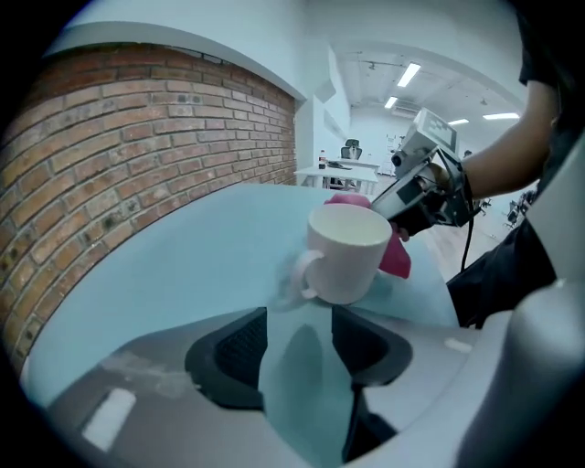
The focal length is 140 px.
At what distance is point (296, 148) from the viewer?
4.105 feet

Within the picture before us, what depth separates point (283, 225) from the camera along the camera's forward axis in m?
0.310

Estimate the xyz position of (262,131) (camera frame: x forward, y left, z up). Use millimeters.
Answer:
(783, 221, 724)

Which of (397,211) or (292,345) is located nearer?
(292,345)

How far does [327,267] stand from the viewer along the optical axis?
0.394 feet

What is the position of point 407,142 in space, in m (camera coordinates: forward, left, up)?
(0.137, -0.154, 0.133)

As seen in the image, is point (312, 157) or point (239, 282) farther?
point (312, 157)

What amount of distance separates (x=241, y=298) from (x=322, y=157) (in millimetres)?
1181

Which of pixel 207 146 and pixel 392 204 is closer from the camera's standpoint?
pixel 392 204

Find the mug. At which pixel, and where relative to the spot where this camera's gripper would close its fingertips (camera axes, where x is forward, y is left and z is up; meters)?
(347, 252), offset (-0.001, -0.035, 0.041)

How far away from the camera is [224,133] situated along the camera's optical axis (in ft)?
1.791

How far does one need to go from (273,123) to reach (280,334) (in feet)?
3.999

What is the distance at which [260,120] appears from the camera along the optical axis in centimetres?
73.2

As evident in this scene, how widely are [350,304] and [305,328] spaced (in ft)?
0.197

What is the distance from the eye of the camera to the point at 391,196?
13.7 cm

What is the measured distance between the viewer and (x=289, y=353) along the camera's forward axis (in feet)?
0.361

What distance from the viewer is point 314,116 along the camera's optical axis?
1048 millimetres

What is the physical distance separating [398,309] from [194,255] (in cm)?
34.0
